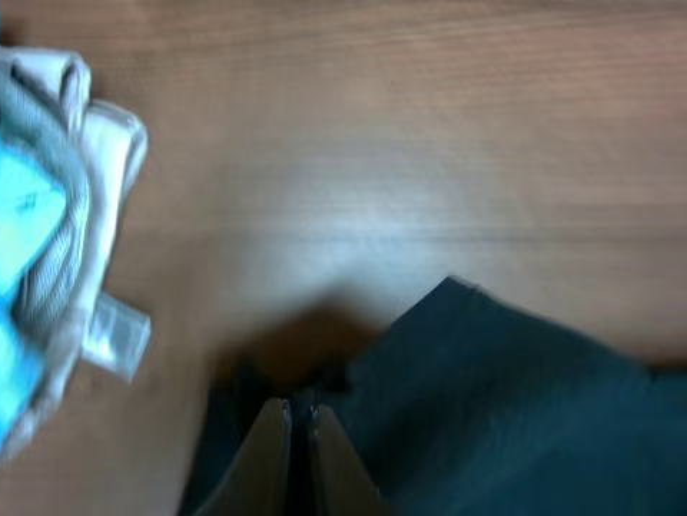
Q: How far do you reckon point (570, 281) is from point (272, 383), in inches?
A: 8.2 in
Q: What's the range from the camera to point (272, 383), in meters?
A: 0.288 m
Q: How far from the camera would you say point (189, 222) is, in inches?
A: 11.4 in
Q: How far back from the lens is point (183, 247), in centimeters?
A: 28.7 cm
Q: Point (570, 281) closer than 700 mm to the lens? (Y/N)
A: Y
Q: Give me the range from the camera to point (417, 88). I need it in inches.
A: 12.6 in
